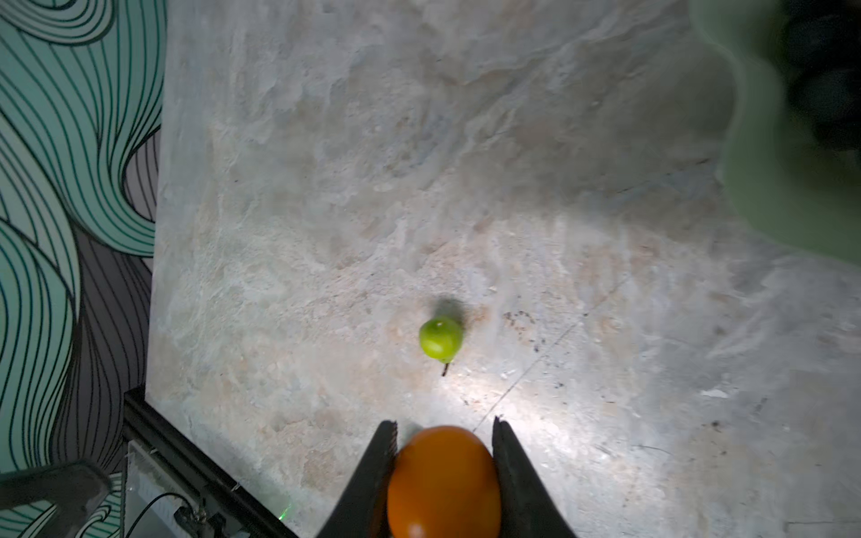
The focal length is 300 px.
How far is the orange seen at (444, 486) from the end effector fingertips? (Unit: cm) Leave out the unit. 1.7
